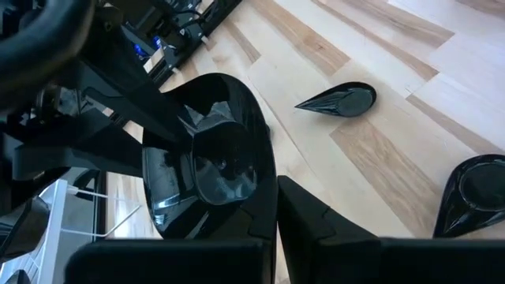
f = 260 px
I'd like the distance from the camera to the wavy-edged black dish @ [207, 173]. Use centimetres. roughly 14.2 cm
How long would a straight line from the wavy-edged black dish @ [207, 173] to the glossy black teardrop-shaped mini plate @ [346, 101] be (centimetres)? roughly 24.1 cm
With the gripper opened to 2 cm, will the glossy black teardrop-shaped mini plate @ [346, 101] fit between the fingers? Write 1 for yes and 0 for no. 0
